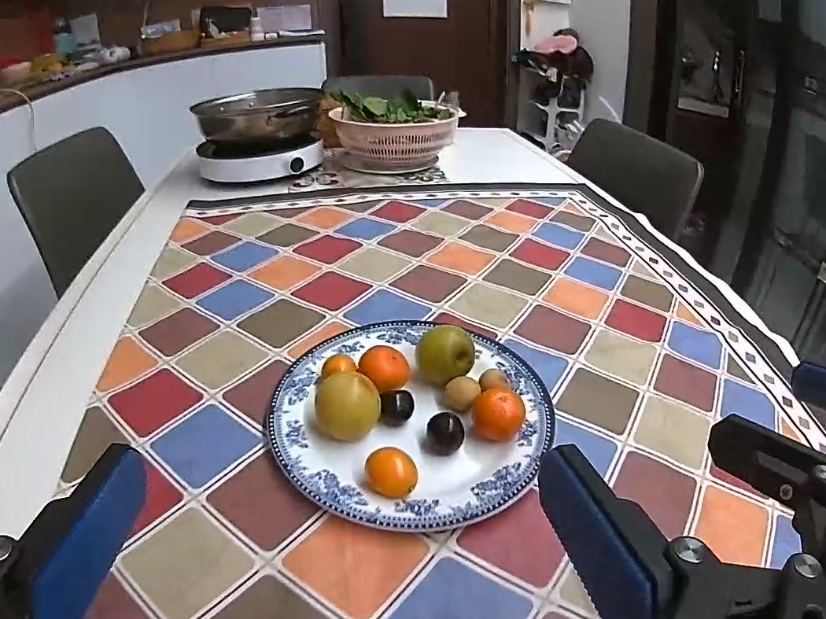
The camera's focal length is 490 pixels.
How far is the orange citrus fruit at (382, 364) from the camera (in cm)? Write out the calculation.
Actual size ≈ 4.1 cm
Edge pixels: (367, 349), (403, 385)
Apparent size = √((403 − 367)² + (385 − 349)²) = 51 px
Depth = focal length × actual size / apparent size = 490 × 4.1 / 51 = 39.4 cm
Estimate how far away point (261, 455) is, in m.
0.345
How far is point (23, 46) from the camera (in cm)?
153.2
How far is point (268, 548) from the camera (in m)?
0.279
